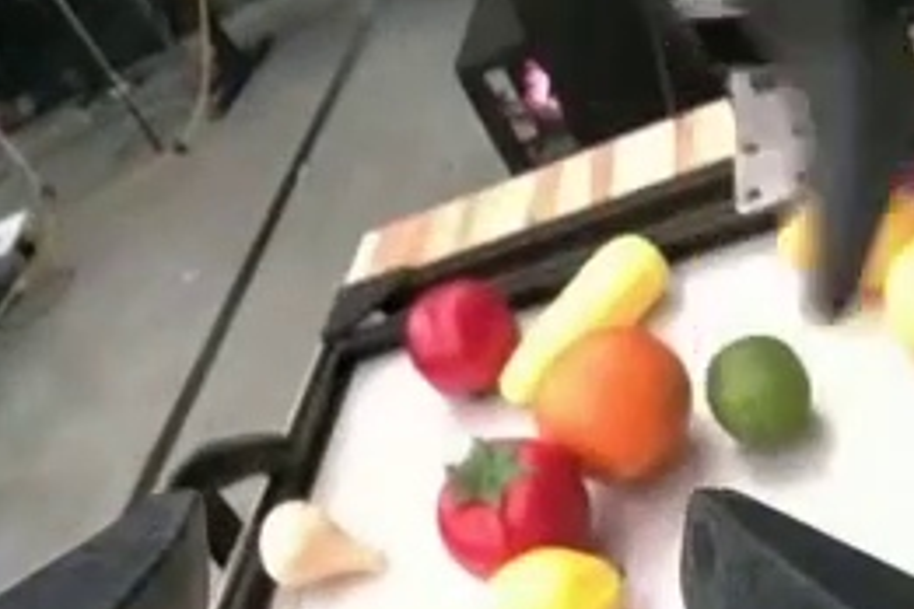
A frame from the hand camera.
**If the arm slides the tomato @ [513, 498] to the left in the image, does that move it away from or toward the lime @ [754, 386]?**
away from

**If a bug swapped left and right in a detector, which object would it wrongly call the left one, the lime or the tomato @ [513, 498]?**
the lime

